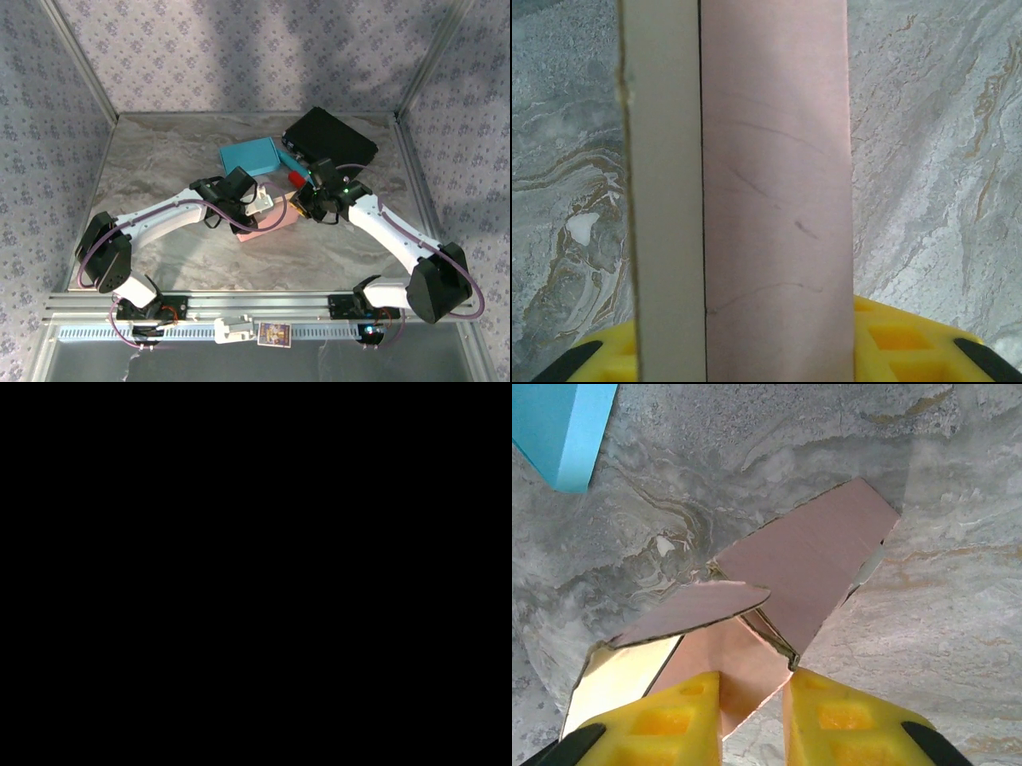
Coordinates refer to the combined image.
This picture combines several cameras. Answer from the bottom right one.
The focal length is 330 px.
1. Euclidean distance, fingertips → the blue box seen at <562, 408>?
261 mm.
